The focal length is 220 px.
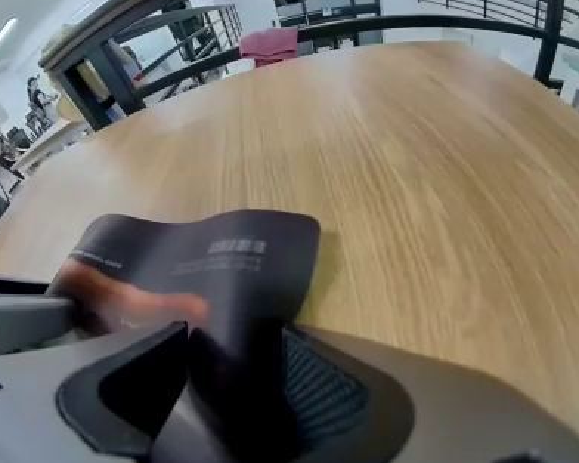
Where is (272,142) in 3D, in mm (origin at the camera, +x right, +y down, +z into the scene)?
(-14, -87, 210)

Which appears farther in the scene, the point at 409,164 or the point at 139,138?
the point at 139,138

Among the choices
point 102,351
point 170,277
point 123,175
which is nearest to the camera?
point 102,351

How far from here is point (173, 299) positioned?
11.0 centimetres

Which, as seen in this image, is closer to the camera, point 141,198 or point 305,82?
point 141,198

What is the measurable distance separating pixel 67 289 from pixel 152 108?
1.370ft

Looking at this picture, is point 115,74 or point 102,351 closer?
point 102,351

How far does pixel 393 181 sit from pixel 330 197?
0.049 meters

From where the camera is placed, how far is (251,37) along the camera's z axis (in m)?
0.397

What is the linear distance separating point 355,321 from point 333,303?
0.57 inches

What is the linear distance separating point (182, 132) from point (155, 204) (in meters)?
0.140

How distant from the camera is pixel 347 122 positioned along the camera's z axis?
0.697 feet

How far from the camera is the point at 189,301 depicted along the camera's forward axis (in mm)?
108

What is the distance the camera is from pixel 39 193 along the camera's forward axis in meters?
0.273

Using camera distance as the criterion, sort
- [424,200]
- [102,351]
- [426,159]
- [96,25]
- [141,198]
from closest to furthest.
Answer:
[102,351] → [424,200] → [426,159] → [141,198] → [96,25]

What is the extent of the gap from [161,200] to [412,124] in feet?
0.831

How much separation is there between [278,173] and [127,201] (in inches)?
6.49

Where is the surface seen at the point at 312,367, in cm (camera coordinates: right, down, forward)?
(1.0, 5.1, 7.9)

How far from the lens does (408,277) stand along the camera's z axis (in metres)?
0.122

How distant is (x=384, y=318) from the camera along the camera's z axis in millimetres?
112

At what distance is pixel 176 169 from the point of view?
212 mm

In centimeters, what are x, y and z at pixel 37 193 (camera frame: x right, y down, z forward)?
(-52.3, -7.5, 27.4)

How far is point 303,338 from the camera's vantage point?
3.64 inches
